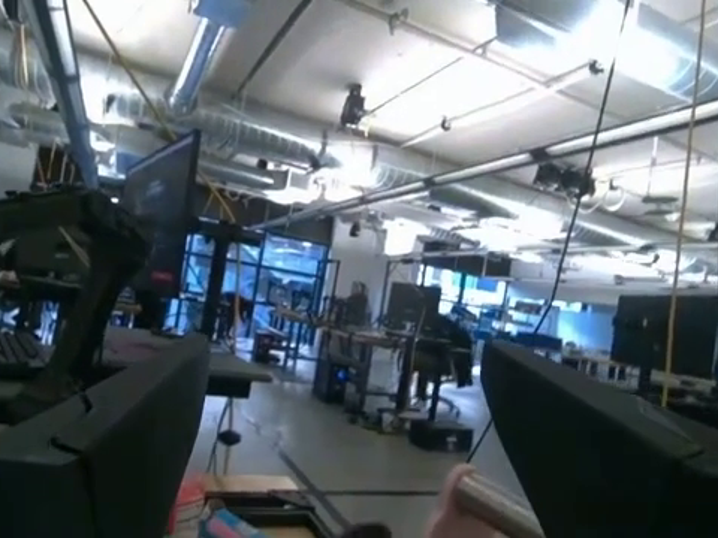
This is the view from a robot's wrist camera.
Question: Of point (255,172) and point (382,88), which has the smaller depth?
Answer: point (382,88)

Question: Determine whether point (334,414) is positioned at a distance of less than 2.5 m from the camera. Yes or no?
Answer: no

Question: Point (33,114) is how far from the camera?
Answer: about 4.11 m

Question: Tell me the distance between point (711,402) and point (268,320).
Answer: about 3.82 m

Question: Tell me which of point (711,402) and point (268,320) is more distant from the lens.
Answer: point (268,320)

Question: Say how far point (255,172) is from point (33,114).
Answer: about 2.14 m

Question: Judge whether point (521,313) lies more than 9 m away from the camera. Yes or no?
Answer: no

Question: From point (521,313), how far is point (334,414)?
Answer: about 2.14 m

